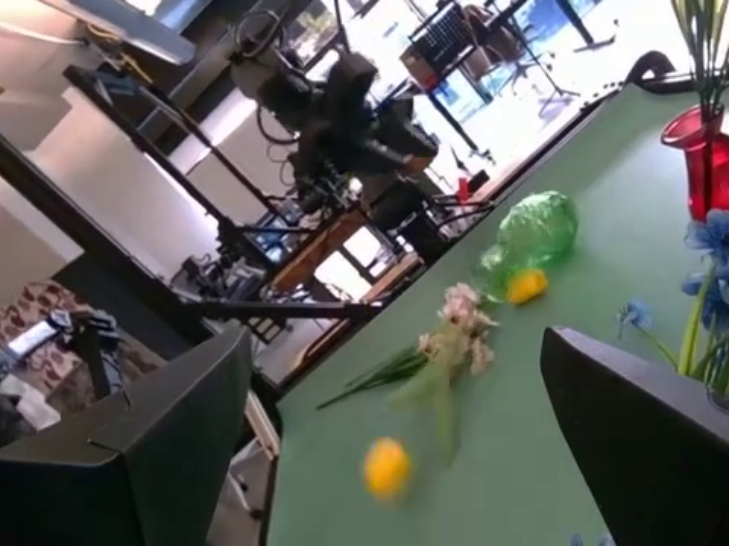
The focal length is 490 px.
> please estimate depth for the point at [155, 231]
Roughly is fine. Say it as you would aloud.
three hundred ninety-one centimetres
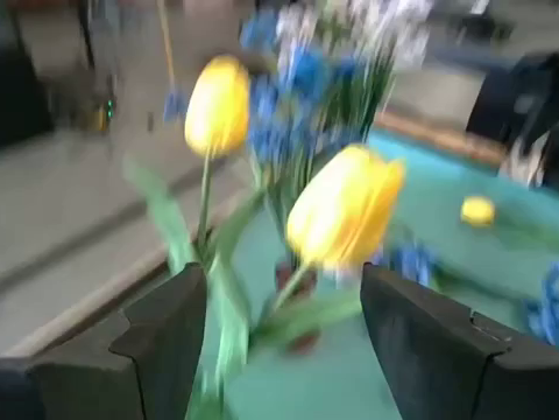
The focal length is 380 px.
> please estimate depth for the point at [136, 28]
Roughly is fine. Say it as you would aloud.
four hundred forty-six centimetres
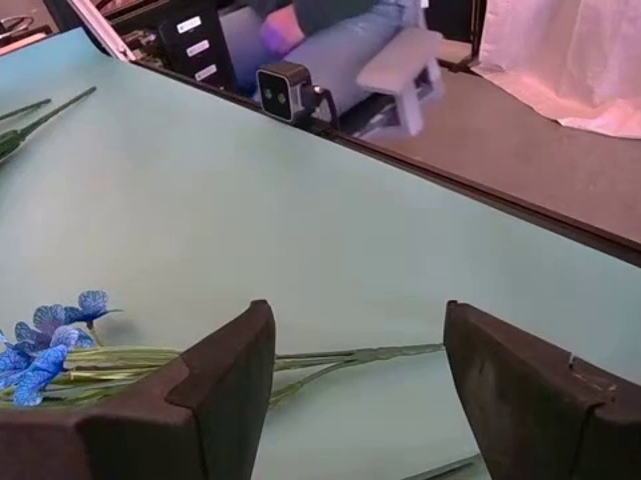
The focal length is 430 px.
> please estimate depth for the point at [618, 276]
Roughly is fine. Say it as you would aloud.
twenty-five centimetres
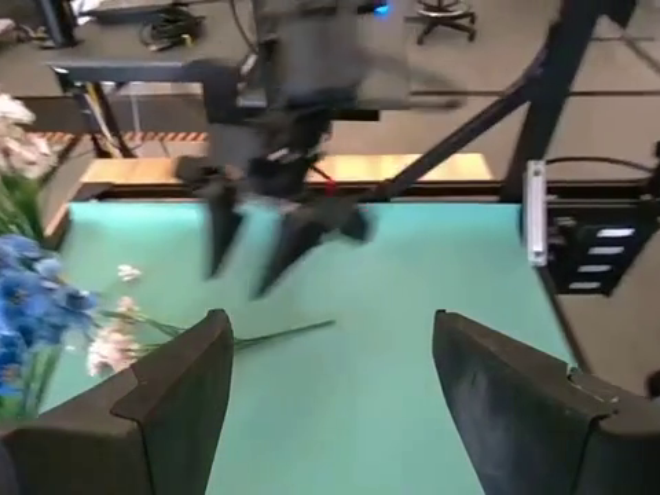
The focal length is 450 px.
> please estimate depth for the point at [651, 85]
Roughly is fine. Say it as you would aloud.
two hundred sixty-nine centimetres
